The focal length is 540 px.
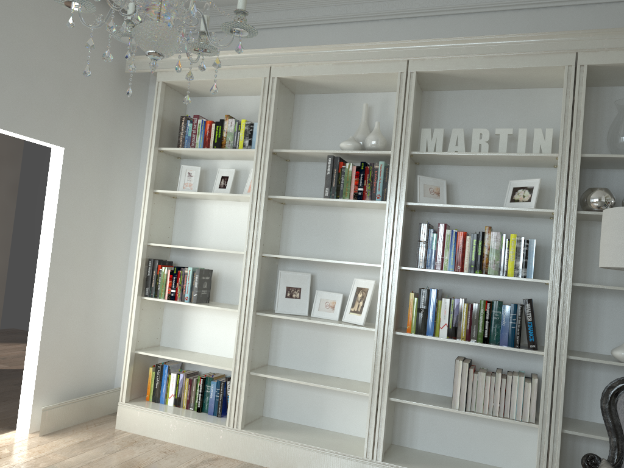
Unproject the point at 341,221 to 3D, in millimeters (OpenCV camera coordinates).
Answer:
(214, -90, 3913)

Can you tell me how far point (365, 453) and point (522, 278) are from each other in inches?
56.0

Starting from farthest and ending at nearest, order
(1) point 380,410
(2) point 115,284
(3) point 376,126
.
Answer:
(2) point 115,284
(3) point 376,126
(1) point 380,410

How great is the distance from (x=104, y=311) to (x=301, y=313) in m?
1.68

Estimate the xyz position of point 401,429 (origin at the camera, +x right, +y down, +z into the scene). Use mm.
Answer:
(604, 1312, 3631)

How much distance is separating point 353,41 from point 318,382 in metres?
2.47

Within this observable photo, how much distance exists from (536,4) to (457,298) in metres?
2.00

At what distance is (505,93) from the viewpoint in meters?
3.58

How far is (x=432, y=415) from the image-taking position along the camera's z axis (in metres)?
3.57

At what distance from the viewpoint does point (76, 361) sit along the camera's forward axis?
408 cm

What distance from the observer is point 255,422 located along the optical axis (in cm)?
382

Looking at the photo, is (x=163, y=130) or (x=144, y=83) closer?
(x=163, y=130)

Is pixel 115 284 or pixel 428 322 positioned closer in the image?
pixel 428 322

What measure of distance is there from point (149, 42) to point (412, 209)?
90.9 inches

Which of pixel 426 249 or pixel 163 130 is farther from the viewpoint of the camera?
pixel 163 130

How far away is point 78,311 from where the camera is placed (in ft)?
13.3

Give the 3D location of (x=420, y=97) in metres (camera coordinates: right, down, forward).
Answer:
(0.74, -0.94, 3.72)

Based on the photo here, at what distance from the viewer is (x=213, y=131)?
13.6ft

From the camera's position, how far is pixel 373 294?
378 centimetres

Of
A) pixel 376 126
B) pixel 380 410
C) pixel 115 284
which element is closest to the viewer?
pixel 380 410

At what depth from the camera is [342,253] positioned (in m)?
3.89

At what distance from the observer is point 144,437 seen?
3.88 meters

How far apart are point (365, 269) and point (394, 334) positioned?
0.57m
